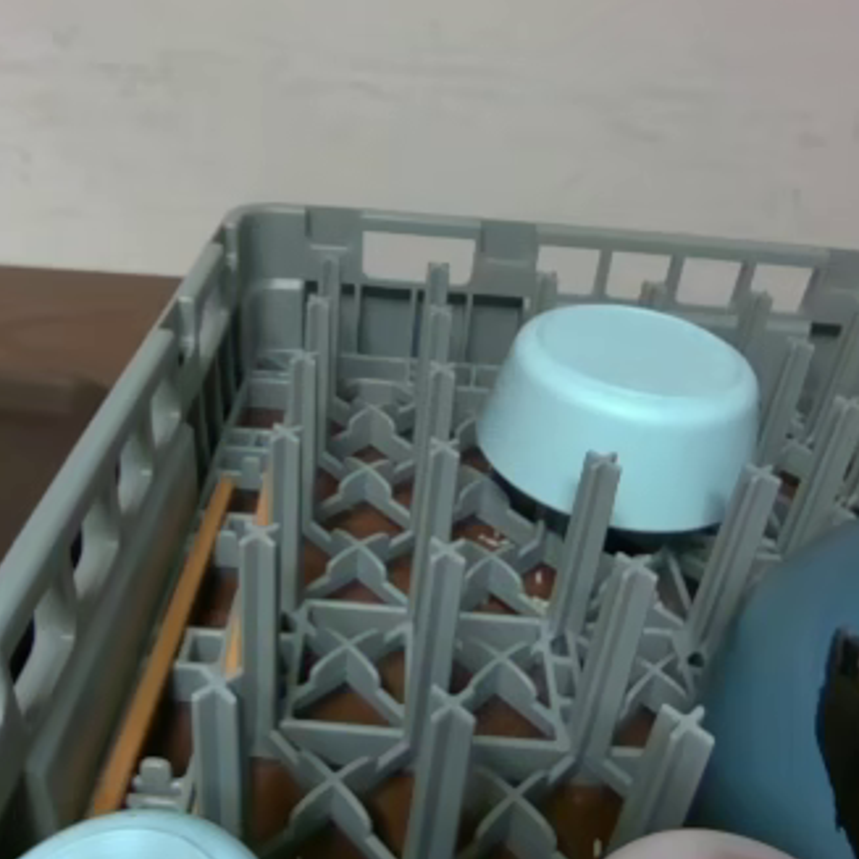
distance camera to the pale blue-white bowl located at column 626, row 384: 0.319 metres
sideways move to the pale blue-white bowl located at column 626, row 384: Right 0.090 metres
the grey rack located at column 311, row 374 lateral side vs the fingertips: Left
